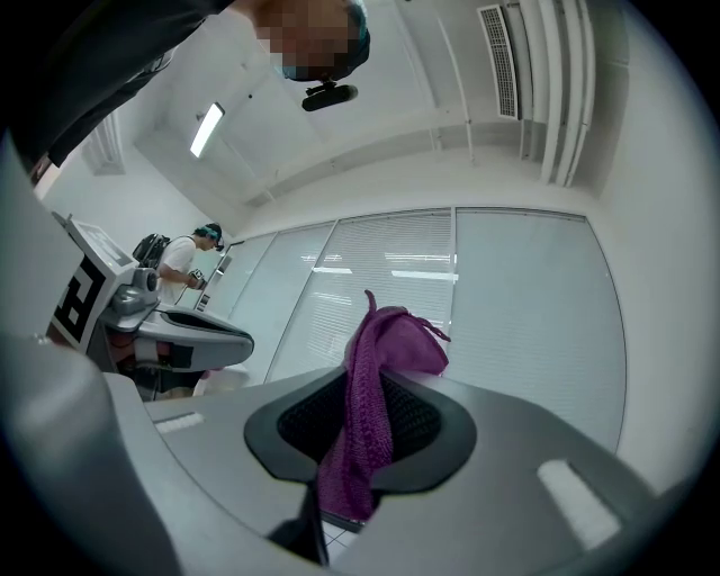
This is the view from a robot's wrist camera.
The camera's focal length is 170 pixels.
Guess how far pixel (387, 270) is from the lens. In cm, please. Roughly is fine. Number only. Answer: 114
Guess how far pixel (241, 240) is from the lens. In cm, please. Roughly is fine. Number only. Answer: 304
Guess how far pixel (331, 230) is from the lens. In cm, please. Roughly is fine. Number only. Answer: 166
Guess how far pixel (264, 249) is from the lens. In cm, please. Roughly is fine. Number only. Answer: 222
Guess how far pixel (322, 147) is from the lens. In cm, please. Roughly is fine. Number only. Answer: 196
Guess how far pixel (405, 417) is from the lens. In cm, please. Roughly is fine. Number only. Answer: 7
